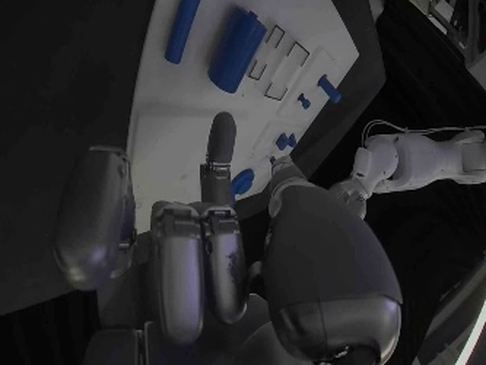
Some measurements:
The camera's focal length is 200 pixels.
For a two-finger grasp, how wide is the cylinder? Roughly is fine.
around 3cm
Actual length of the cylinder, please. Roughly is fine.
around 6cm
